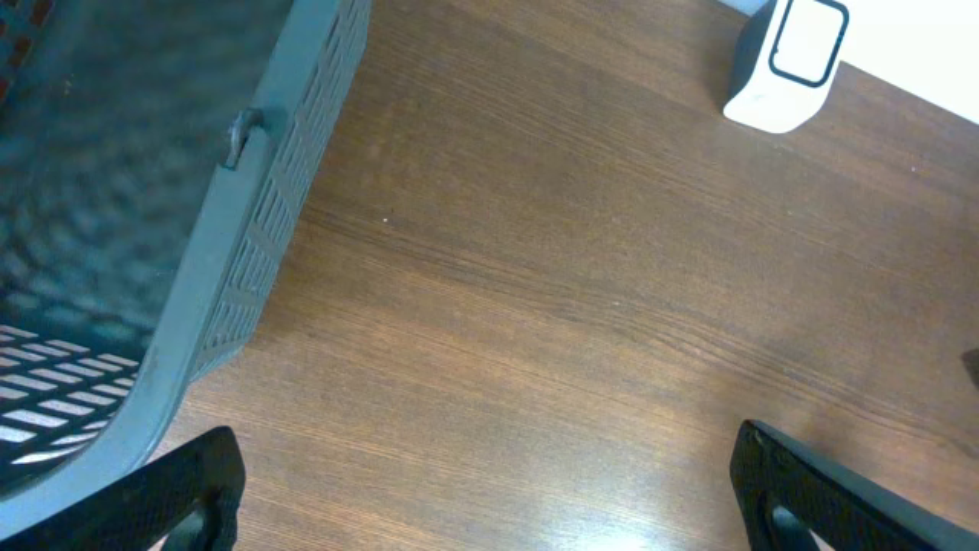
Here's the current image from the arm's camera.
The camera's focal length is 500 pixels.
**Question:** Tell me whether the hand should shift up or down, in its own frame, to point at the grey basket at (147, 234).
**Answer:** Down

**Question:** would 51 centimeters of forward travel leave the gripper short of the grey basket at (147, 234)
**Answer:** No

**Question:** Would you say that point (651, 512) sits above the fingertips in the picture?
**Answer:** No

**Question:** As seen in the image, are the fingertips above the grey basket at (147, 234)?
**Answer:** No

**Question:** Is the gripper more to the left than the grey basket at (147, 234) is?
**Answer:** No

